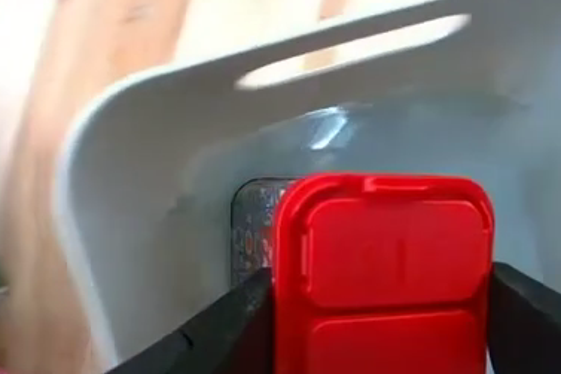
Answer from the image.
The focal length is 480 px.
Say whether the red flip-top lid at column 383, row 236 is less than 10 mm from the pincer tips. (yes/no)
No.

